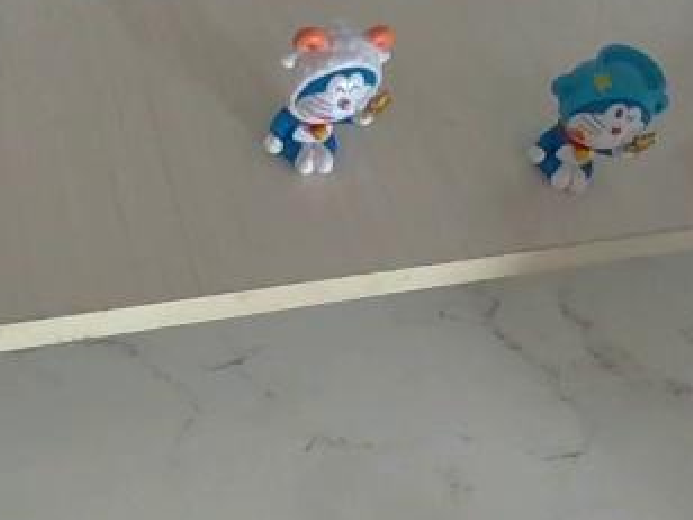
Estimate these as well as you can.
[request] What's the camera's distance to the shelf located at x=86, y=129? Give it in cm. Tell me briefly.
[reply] The z-distance from the camera to the shelf located at x=86, y=129 is 26 cm.
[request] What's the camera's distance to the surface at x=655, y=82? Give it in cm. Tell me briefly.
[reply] The z-distance from the camera to the surface at x=655, y=82 is 28 cm.
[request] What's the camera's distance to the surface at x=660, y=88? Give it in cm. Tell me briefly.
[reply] The z-distance from the camera to the surface at x=660, y=88 is 28 cm.
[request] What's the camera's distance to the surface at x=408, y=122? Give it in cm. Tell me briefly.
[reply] The z-distance from the camera to the surface at x=408, y=122 is 30 cm.
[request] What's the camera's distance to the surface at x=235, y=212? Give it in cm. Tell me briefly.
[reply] The z-distance from the camera to the surface at x=235, y=212 is 26 cm.
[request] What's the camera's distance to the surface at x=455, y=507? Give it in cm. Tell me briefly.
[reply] The z-distance from the camera to the surface at x=455, y=507 is 30 cm.
